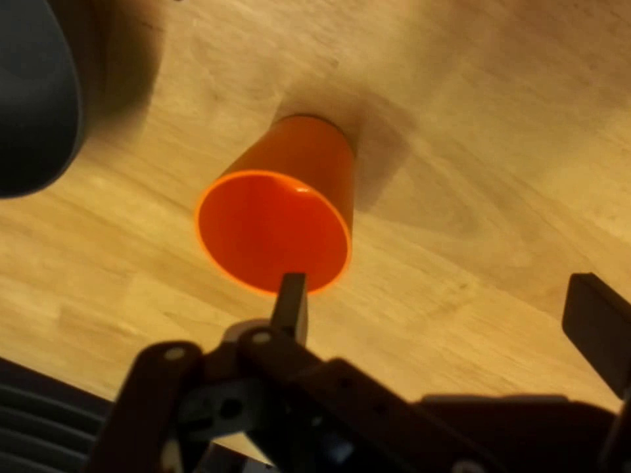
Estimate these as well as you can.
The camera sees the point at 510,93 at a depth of 0.249 metres.
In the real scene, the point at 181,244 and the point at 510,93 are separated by 0.250 metres, point to point.
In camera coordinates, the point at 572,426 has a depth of 0.085 metres.
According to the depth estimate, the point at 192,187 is 0.334 metres from the camera.
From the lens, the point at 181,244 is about 0.369 metres away.
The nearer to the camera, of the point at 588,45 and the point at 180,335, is the point at 588,45.
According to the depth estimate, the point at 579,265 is 0.306 metres from the camera.
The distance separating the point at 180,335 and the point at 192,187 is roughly 0.170 metres.
